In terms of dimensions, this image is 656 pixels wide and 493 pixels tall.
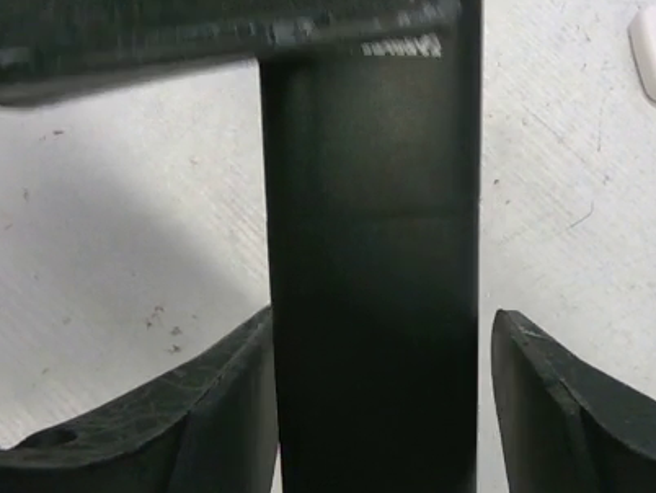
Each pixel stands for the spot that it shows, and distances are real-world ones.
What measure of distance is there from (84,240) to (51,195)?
0.03 meters

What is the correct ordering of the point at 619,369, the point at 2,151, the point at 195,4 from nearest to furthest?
the point at 195,4 → the point at 619,369 → the point at 2,151

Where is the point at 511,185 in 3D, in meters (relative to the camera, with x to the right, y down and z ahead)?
(0.089, -0.030, 0.304)

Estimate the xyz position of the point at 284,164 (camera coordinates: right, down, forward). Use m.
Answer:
(-0.007, -0.013, 0.106)

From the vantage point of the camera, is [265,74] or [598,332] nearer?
[265,74]

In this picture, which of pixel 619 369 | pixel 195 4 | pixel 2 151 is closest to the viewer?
pixel 195 4

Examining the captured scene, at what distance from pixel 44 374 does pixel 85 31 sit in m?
0.22

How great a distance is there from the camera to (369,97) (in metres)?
0.10

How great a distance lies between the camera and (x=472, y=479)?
0.12 m

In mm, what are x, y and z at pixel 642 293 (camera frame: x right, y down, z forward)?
(149, 22, 290)

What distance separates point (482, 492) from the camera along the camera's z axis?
26.5cm

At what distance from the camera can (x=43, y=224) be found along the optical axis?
0.964ft

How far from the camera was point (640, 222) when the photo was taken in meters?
0.30

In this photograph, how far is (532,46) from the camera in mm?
327

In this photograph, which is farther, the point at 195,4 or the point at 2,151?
the point at 2,151

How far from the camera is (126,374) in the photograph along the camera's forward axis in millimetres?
277

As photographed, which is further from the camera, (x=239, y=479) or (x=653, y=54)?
(x=653, y=54)

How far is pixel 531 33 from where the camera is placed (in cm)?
32.9

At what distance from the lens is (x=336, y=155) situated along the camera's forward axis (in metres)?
0.11

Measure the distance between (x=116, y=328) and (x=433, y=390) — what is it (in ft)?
0.65

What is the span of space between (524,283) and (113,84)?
23.5 centimetres

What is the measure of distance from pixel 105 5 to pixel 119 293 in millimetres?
213
